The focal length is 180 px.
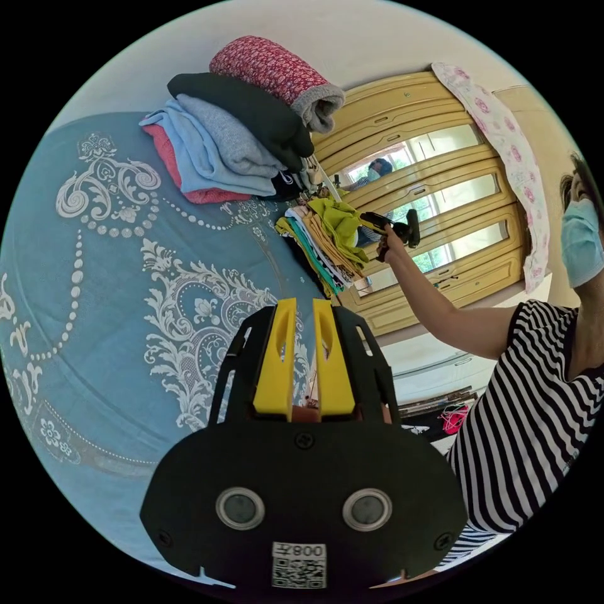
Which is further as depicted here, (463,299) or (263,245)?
(463,299)

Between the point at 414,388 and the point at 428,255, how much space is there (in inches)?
74.91

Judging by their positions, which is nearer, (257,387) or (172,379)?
(257,387)

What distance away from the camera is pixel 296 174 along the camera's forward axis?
63.6 cm

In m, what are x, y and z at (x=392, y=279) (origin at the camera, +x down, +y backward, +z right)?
(-0.247, -1.451, 0.786)

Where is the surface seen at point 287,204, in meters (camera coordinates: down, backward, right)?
(-0.581, -0.904, -0.095)

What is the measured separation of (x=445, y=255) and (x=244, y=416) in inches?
68.37

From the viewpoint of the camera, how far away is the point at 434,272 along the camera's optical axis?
126.8 centimetres

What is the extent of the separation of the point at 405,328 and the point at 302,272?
1.500 m

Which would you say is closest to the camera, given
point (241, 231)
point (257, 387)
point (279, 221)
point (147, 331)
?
point (257, 387)

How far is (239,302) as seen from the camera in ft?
1.342

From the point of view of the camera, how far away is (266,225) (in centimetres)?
63.9

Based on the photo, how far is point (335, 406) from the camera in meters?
0.063

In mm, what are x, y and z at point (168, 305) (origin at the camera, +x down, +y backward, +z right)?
(-4, -259, -240)

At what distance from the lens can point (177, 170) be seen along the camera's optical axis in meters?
0.280

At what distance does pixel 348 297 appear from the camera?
1598mm

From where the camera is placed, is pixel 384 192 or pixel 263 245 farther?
pixel 384 192

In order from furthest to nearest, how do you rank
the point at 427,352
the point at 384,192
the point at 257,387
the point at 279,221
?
the point at 427,352, the point at 384,192, the point at 279,221, the point at 257,387

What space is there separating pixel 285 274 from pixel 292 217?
0.826 ft

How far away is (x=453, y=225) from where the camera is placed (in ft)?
3.305

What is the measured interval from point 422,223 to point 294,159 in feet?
3.789

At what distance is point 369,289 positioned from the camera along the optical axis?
5.120 feet

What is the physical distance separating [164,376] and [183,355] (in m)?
0.051
